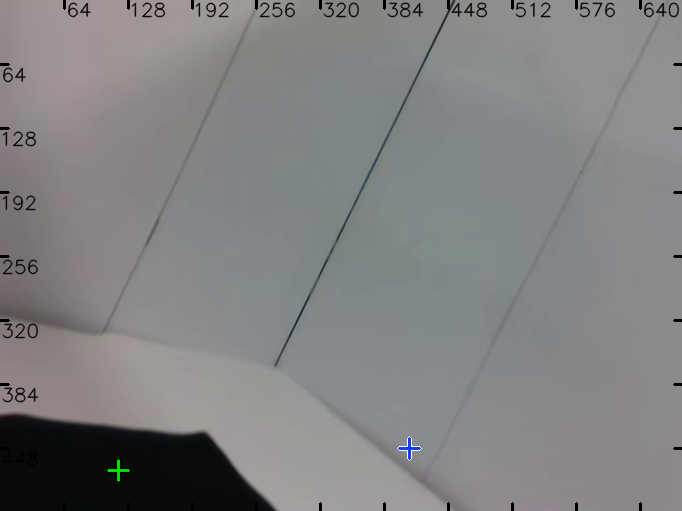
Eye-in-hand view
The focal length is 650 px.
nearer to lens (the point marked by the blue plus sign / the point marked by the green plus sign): The point marked by the green plus sign
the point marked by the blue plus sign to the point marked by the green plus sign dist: 57.3 cm
